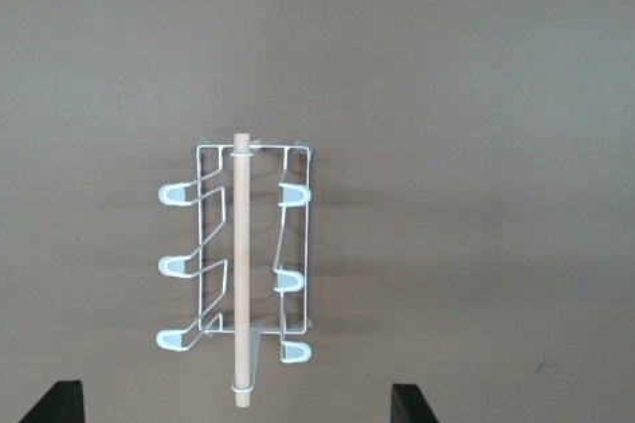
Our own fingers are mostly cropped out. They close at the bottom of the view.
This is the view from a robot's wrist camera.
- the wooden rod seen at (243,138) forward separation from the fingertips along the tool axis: 11 inches.
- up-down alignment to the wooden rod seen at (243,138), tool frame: Up 4 inches.
